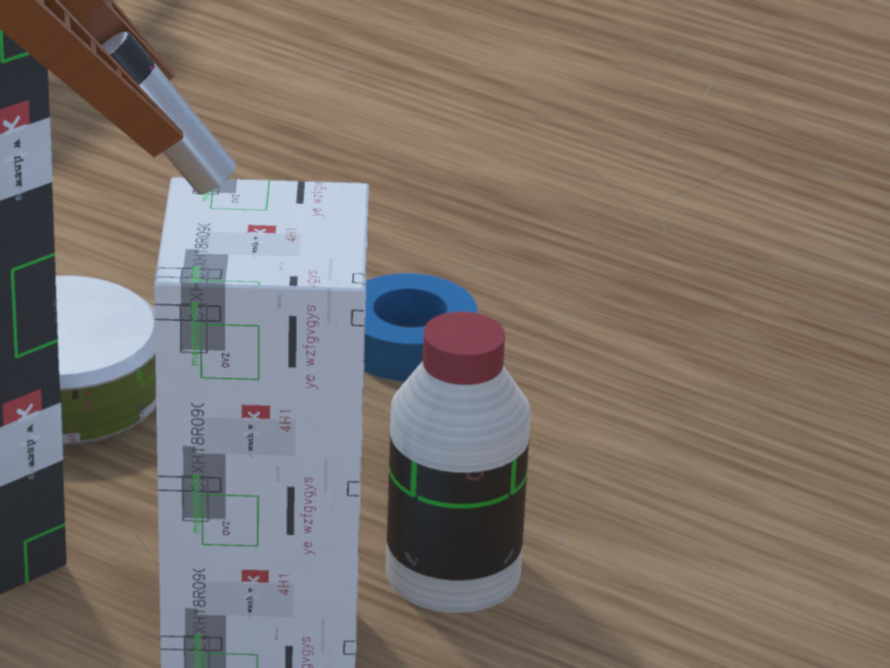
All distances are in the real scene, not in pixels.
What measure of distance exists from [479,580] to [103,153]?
0.392m

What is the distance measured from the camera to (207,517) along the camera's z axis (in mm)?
1008

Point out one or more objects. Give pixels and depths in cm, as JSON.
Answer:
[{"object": "bottle", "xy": [457, 470], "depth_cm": 108.8}]

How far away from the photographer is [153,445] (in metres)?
1.209

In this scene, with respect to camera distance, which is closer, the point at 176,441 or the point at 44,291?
the point at 176,441

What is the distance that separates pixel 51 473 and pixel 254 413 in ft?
0.501

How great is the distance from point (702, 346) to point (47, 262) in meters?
0.342

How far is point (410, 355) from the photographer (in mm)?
1250

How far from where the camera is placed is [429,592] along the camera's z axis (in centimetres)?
111.9

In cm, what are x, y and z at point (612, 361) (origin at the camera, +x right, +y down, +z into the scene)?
(7.2, 1.2, 127.7)

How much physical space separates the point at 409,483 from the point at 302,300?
0.156 metres

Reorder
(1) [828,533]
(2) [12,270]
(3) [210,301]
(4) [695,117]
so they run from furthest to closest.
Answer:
(4) [695,117] > (1) [828,533] > (2) [12,270] > (3) [210,301]

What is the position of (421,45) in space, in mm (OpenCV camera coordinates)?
(-12, -148, 1527)

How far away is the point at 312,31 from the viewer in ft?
5.043

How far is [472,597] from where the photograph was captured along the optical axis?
44.08 inches

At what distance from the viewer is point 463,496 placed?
1094 mm

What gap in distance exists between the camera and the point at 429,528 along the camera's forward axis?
3.621ft
